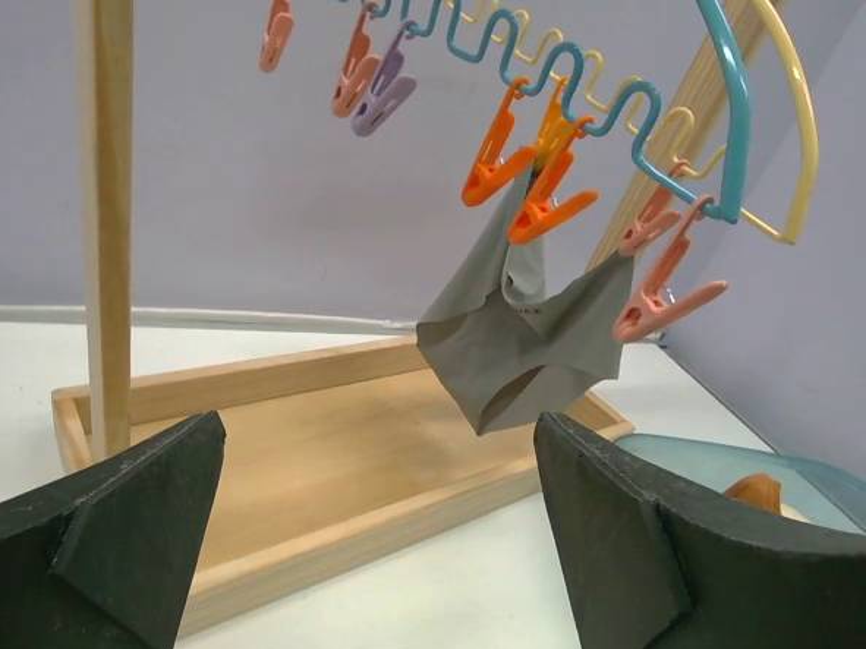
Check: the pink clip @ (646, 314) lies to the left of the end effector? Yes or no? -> no
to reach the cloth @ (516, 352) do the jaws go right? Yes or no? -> yes
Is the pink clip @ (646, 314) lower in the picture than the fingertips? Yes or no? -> no
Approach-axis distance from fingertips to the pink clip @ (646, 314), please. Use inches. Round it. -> 5 inches
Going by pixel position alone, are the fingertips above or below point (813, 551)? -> above
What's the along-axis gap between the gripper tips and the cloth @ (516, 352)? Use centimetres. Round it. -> 27 centimetres
